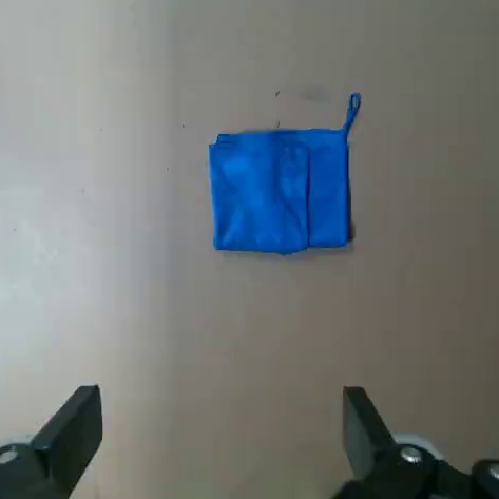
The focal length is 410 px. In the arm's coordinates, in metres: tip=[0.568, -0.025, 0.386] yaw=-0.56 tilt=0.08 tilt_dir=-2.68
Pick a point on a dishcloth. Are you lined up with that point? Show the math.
Dishcloth: at (277, 191)
Where the gripper would land: (253, 238)
Gap right in the image ≈ 0.032 m
Gap up in the image ≈ 0.059 m
Image right, in the arm's axes = (cos(yaw), sin(yaw)) = (cos(-0.56), sin(-0.56)) = (0.847, -0.531)
Image up, in the arm's axes = (-sin(yaw), cos(yaw)) = (0.531, 0.847)
Move = gap right × image right + gap up × image up = 0.032 × (0.847, -0.531) + 0.059 × (0.531, 0.847) = (0.058, 0.033) m
Target = tip + move = (0.568, -0.025) + (0.058, 0.033) = (0.626, 0.008) m
Distance to move = √(0.058² + 0.033²) = 0.067 m
Lined up (within 0.02 m)? 0.067 ≥ 0.02, so no
